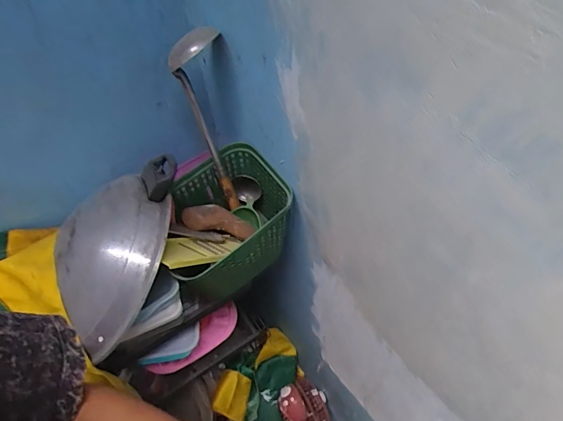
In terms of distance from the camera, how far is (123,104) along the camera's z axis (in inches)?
30.63

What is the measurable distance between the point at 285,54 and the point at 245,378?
0.981 metres

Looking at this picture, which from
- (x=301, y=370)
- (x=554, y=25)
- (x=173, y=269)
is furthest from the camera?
(x=301, y=370)

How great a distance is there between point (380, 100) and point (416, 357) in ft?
1.248

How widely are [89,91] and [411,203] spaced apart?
562mm

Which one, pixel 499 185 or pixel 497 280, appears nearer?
pixel 499 185

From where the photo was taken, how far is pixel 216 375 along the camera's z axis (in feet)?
4.063

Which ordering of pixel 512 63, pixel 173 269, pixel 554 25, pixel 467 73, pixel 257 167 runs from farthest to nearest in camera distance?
pixel 257 167, pixel 173 269, pixel 467 73, pixel 512 63, pixel 554 25

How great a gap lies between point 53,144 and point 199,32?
0.352m

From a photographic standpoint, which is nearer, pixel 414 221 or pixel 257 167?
pixel 414 221

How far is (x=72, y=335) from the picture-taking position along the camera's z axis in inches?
15.29

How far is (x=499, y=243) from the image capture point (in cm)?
35.5

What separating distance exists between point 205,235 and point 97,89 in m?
0.309

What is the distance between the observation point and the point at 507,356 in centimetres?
42.0

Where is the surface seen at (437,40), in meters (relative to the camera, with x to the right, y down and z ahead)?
(0.116, -0.126, 0.314)

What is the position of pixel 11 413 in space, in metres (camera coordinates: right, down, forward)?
(-0.200, 0.151, 0.312)

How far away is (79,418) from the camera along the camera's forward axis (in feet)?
1.218

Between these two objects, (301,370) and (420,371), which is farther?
(301,370)

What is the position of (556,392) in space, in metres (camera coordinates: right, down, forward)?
(0.251, 0.166, 0.384)

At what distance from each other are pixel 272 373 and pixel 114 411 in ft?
3.046

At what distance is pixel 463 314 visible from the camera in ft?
1.478

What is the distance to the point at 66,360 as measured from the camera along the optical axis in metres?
0.370

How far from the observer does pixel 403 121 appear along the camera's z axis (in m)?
0.392
